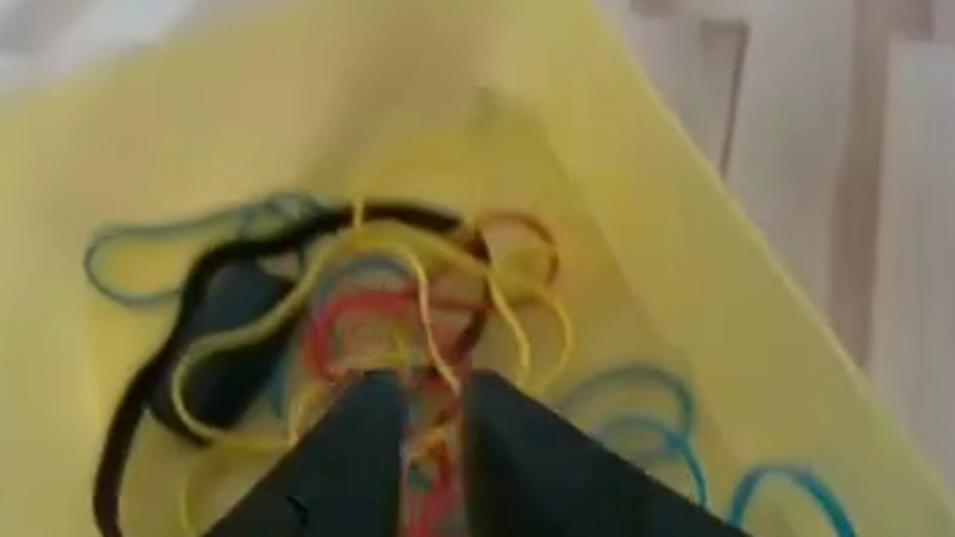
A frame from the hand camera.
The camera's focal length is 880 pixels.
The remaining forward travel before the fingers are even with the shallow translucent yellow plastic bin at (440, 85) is 8.2 in.
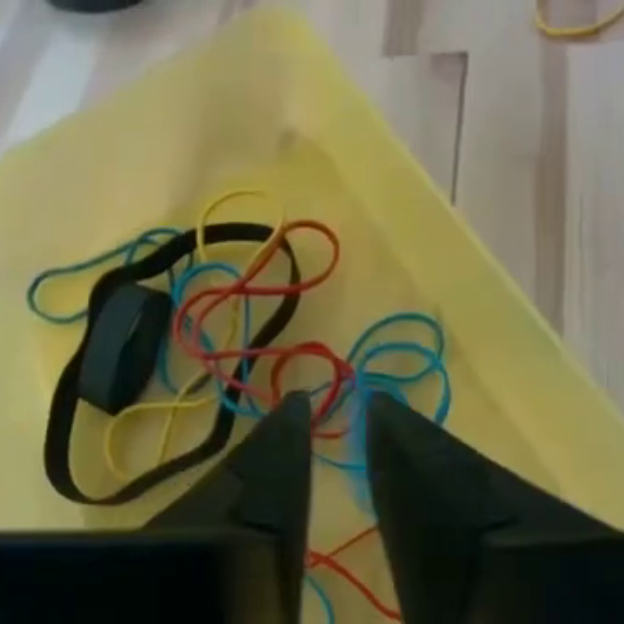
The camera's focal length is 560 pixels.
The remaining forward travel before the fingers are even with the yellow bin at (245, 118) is 7.1 in.
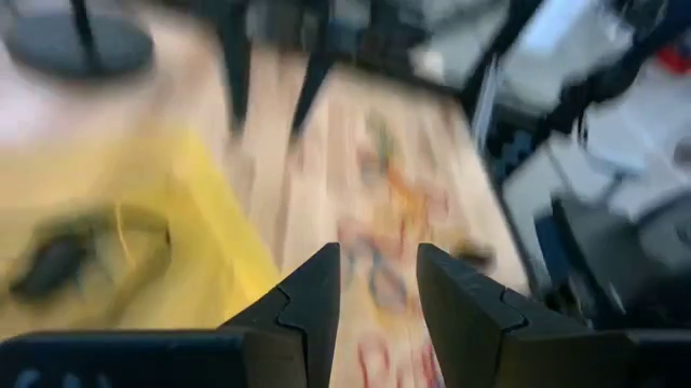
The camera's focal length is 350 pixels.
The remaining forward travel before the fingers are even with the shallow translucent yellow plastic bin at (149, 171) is 9.7 in.
